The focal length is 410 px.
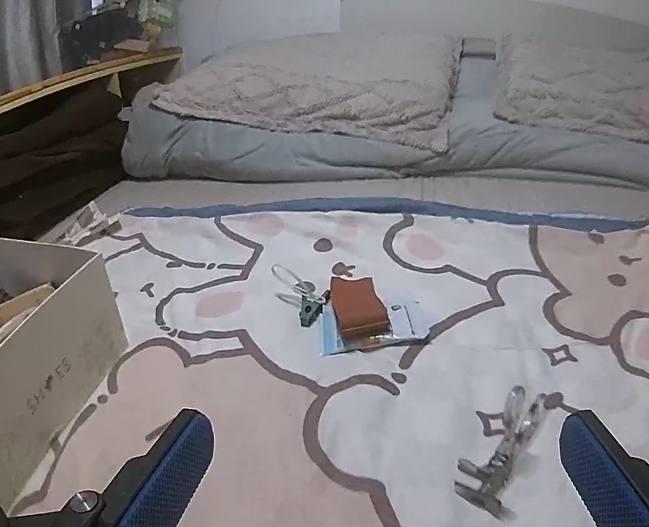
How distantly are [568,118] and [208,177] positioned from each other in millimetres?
789

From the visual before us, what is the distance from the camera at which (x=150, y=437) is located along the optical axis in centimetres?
28.9

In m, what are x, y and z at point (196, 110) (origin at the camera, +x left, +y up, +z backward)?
(0.297, 0.346, -0.857)

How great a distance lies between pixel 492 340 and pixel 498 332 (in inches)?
0.54

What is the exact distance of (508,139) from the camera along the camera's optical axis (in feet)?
2.42

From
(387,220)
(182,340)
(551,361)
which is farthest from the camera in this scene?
(387,220)

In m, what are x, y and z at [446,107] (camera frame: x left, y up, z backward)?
(-0.249, 0.337, -0.804)

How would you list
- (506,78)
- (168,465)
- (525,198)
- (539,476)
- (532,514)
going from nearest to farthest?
(168,465) → (532,514) → (539,476) → (525,198) → (506,78)

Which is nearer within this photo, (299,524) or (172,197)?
(299,524)

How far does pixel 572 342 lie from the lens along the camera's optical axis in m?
0.32

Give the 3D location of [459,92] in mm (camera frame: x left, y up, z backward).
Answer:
(-307, 415, -886)

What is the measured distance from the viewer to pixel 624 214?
1.828 ft

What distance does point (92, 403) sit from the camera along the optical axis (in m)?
0.32

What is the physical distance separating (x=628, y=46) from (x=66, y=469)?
1473 mm

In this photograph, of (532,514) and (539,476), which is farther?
(539,476)

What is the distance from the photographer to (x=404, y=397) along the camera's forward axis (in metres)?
0.30

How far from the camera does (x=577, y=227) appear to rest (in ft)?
1.58

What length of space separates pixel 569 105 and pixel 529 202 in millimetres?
282

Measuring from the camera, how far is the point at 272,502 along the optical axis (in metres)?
0.23

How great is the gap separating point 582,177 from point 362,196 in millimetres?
446

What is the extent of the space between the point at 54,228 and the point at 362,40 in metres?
0.86

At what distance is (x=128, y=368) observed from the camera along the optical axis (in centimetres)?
36.9

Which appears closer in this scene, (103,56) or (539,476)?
(539,476)
